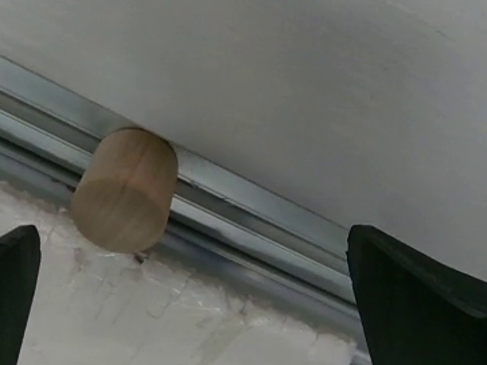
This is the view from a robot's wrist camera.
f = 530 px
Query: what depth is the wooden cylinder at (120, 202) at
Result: 14.0cm from the camera.
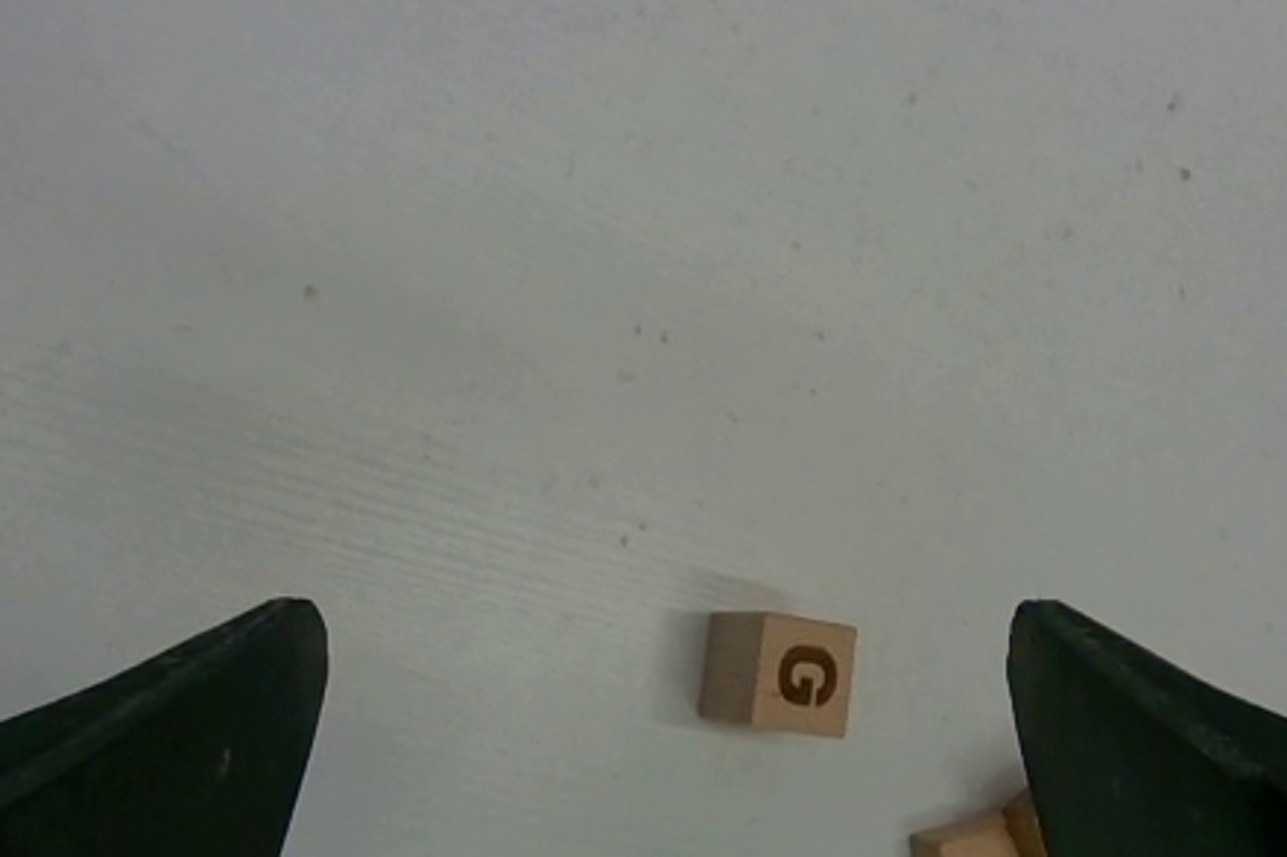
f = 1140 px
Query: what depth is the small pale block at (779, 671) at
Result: 29.6cm from the camera.
